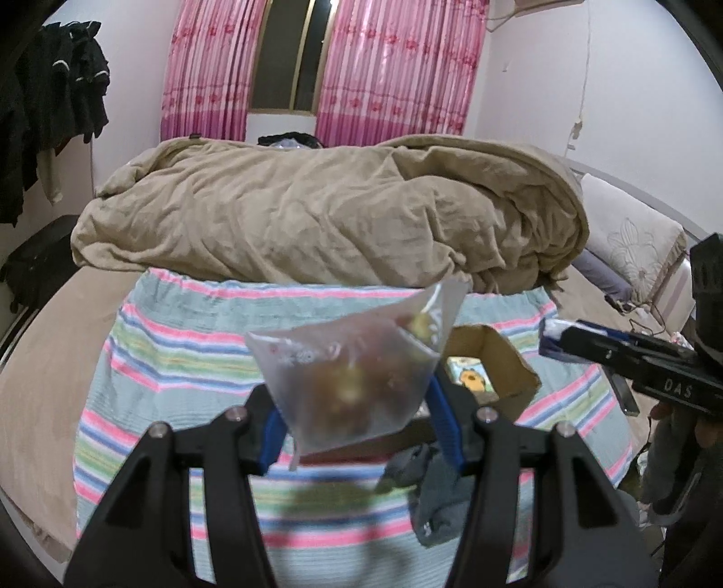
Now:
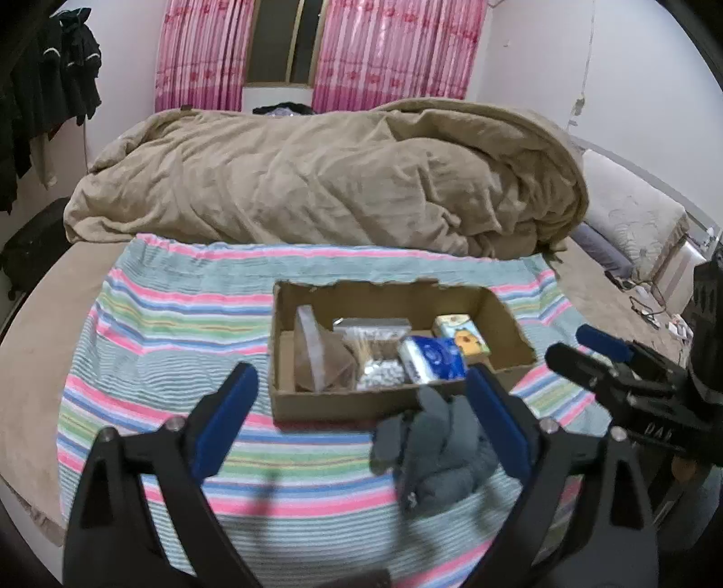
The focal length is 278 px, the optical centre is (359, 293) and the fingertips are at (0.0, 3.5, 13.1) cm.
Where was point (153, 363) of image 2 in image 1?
[171, 401]
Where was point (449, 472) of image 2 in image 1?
[462, 503]
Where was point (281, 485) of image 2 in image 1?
[299, 519]
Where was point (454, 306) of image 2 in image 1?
[460, 345]
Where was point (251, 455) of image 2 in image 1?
[271, 492]
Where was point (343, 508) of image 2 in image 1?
[359, 538]
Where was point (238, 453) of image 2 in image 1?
[261, 490]
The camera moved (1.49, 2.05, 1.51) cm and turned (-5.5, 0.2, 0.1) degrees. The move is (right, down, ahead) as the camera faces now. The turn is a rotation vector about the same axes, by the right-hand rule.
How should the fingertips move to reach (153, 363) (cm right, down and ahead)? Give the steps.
In image 1: (171, 401)
Lens distortion: too large to triangulate
Estimated depth ≈ 23.6 cm
Right of the camera ≈ -22.7 cm
Down from the camera ≈ 7.8 cm
From the fingertips = (right, down, depth) − fingertips = (-22.7, 7.8, 23.6) − (0.0, 3.5, 13.1) = (-22.7, 4.3, 10.5) cm
Between the fingers? no
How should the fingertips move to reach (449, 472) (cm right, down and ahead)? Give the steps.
In image 1: (462, 503)
Lens distortion: too large to triangulate
Estimated depth ≈ 16.5 cm
Right of the camera ≈ 6.7 cm
Down from the camera ≈ 13.2 cm
From the fingertips = (right, down, depth) − fingertips = (6.7, 13.2, 16.5) − (0.0, 3.5, 13.1) = (6.7, 9.7, 3.4) cm
Between the fingers? no
